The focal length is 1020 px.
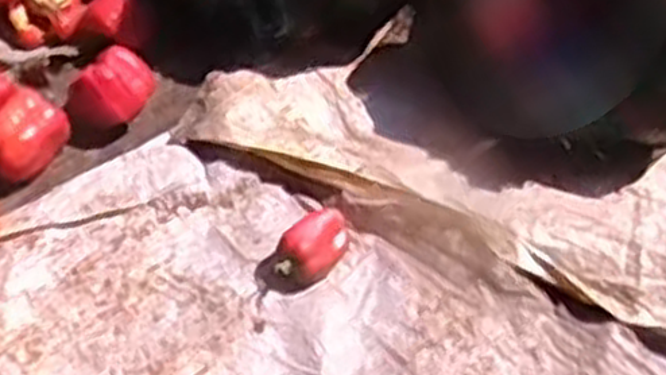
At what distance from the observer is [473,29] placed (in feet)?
4.675

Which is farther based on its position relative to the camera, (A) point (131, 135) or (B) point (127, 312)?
(A) point (131, 135)

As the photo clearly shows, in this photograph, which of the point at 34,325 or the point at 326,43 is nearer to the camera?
the point at 34,325

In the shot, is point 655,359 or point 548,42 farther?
point 548,42

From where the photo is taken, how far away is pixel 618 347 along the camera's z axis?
121.8cm

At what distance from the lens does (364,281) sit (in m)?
1.279

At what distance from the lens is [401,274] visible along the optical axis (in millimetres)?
1291

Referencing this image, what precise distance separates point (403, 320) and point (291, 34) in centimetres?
44.1

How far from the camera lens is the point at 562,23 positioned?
1323 millimetres

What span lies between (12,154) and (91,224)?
0.129 metres

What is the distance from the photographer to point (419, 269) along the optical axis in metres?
1.293

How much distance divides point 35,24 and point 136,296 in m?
0.465

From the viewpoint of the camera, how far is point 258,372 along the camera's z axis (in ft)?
3.906

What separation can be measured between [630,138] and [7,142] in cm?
79.6

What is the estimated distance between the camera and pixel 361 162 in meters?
1.364

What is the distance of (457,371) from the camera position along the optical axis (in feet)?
3.952

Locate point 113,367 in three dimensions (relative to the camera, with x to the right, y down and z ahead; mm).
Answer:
(-256, 210, 1195)

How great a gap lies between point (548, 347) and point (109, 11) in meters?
0.751

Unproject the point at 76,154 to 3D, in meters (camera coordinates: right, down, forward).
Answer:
(-0.342, -0.044, 1.370)

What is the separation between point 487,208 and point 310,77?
329 millimetres

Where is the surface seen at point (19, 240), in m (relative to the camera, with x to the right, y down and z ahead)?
(-0.389, 0.066, 1.278)
